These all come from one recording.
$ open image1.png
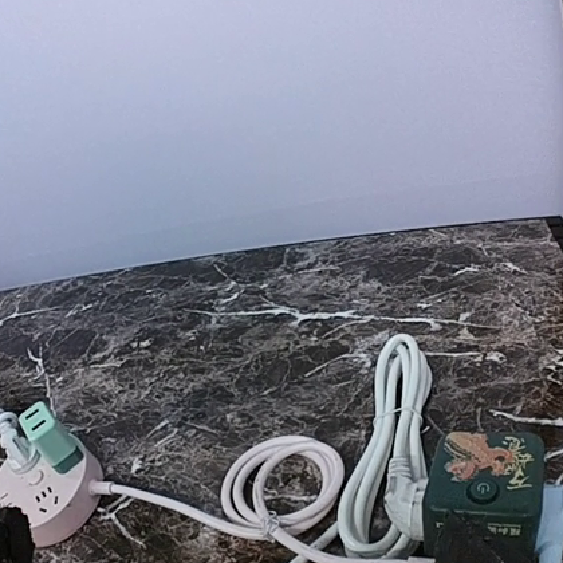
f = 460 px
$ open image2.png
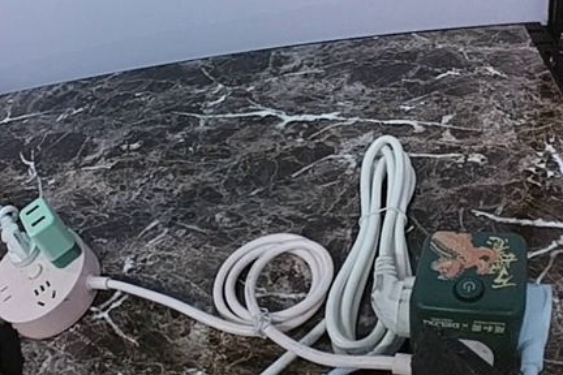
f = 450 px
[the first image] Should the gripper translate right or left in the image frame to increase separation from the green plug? right
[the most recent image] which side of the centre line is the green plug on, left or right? left
